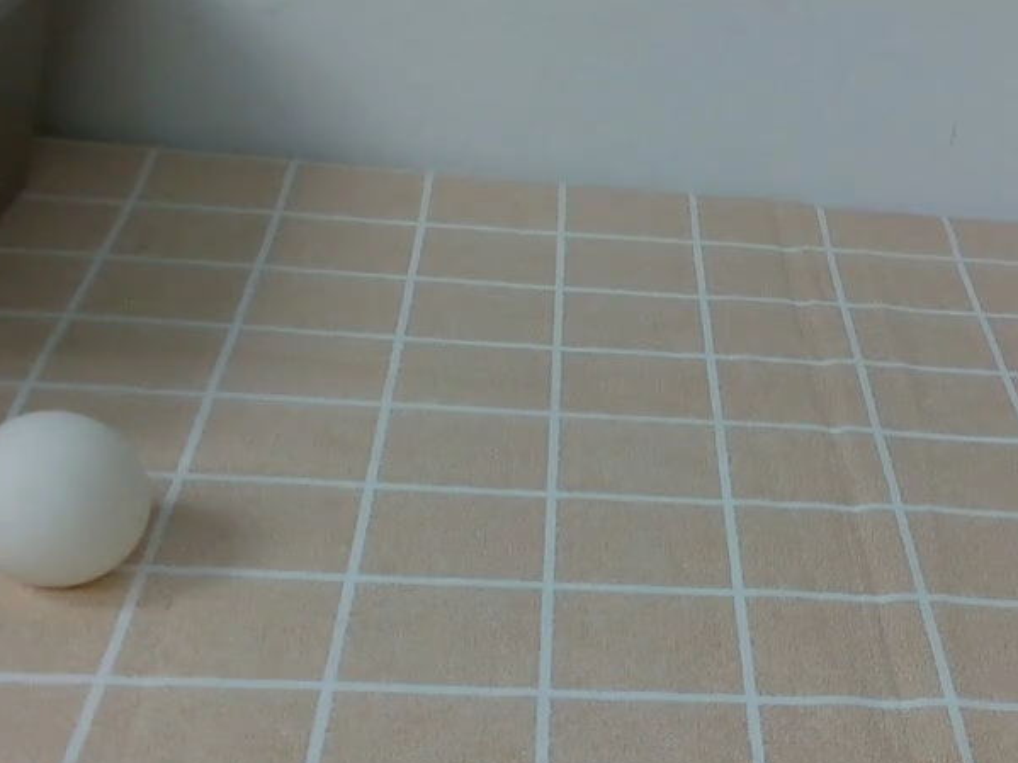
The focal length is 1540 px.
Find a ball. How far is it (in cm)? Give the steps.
Position in the image: (53, 486)
Endpoints: (27, 584), (83, 416)
Size in pixels = sqrt((83 - 27)**2 + (584 - 416)**2) = 177 px
Real size ~ 4.0 cm
Distance = focal length * real size / size in pixels = 1540 * 4.0 / 177 = 34.8 cm
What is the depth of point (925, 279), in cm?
54.2
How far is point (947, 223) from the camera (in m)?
0.58
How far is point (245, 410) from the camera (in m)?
0.43
